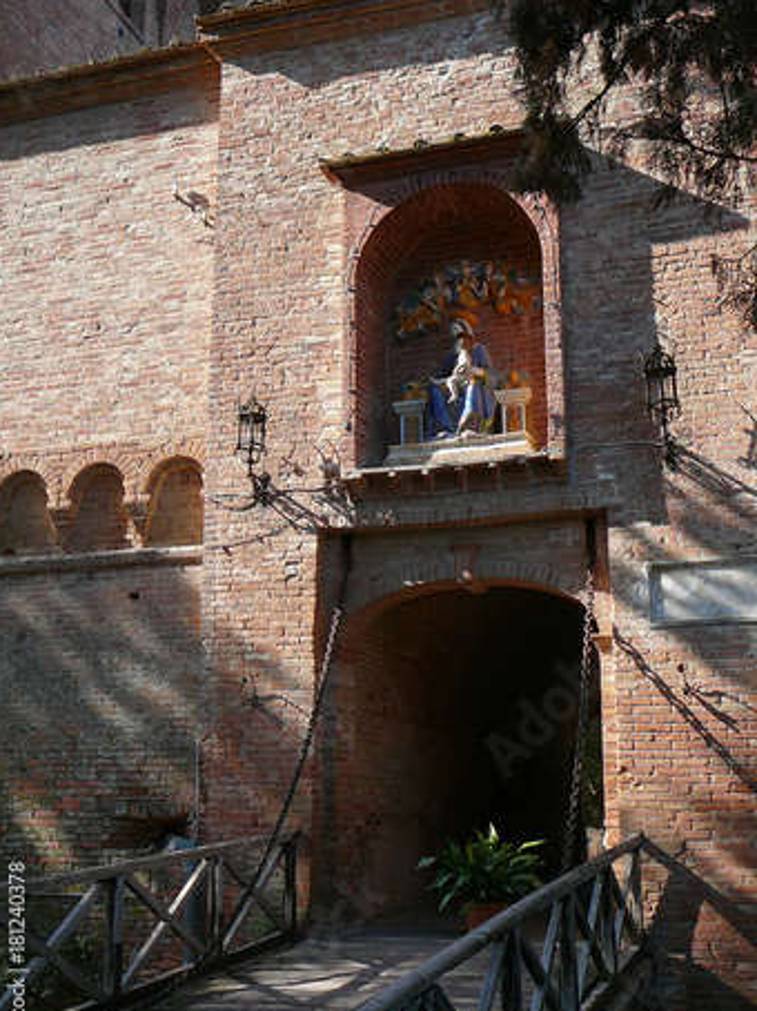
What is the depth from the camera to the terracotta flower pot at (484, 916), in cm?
754.3
